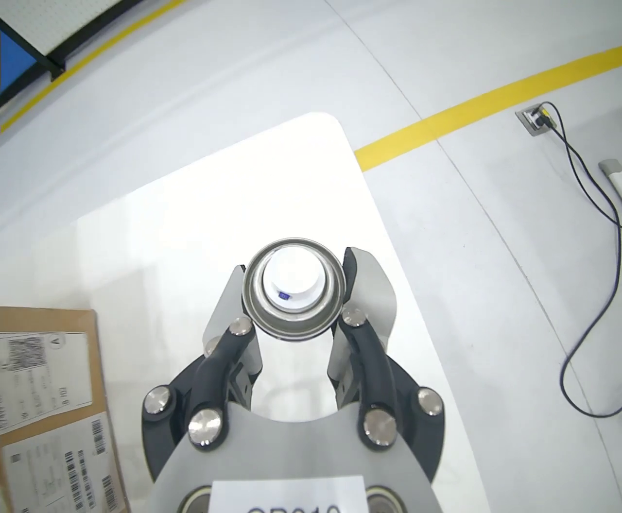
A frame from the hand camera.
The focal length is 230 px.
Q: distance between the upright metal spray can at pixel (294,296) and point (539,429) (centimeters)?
Best guess: 95.1 centimeters.
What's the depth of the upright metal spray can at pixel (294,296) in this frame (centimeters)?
Depth: 8.7 centimeters.
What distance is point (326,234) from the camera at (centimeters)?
That's 23.3 centimeters.
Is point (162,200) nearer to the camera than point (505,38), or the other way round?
Point (162,200), by the look of it.
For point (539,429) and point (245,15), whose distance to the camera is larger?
That's point (245,15).
